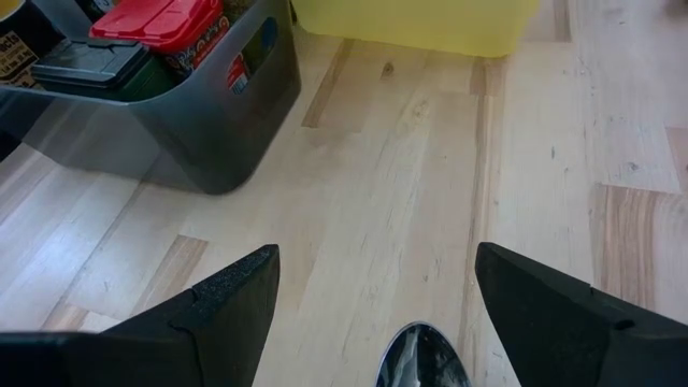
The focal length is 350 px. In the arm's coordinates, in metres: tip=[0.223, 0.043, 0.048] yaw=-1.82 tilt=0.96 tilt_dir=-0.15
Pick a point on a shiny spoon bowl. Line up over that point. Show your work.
Shiny spoon bowl: pixel (423, 356)
Going straight down, the gripper lands at: (389, 315)
Error right in the picture: about 0.013 m
Error up in the picture: about -0.022 m
Picture right, in the arm's axes = (cos(yaw), sin(yaw)) = (cos(-1.82), sin(-1.82)) = (-0.247, -0.969)
Picture up, in the arm's axes = (-sin(yaw), cos(yaw)) = (0.969, -0.247)
Move = error right * picture right + error up * picture up = 0.013 * (-0.247, -0.969) + (-0.022) * (0.969, -0.247) = (-0.025, -0.007) m
Goal = tip + move = (0.223, 0.043) + (-0.025, -0.007) = (0.198, 0.036) m
Length of the move = sqrt((-0.025)^2 + (-0.007)^2) = 0.026 m
Already lined up (within 0.02 m)? 0.026 >= 0.02, so no
